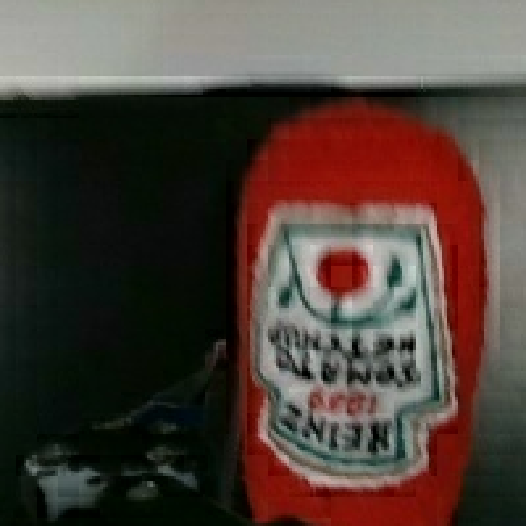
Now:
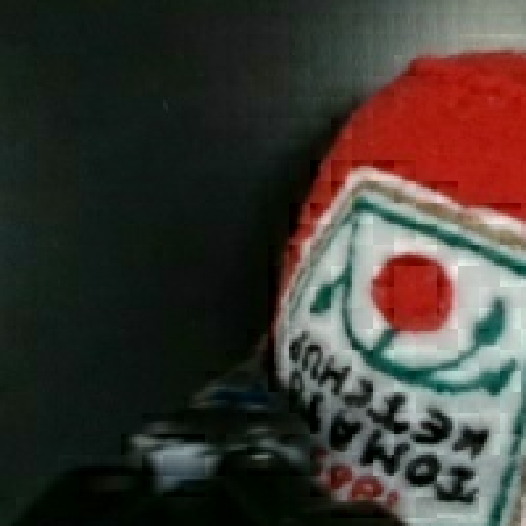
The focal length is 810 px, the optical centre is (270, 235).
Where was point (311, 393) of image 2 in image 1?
moved
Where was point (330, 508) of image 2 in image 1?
on the gripper
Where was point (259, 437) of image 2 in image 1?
on the gripper
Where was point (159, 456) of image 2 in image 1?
on the gripper
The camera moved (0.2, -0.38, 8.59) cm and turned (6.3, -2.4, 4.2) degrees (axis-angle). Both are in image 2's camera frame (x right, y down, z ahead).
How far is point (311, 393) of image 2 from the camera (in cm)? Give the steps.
Same point in image 1: it moved, so can't triangulate
Depth ~ 13.7 cm
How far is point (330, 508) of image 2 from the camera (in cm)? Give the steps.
Same point in image 1: it moves with the camera, so can't triangulate
Depth ~ 9.0 cm
